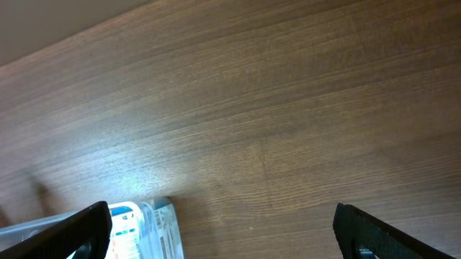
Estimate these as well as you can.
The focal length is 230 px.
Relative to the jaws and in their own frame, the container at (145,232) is 9.8 cm left, 15.2 cm down and 12.4 cm forward.
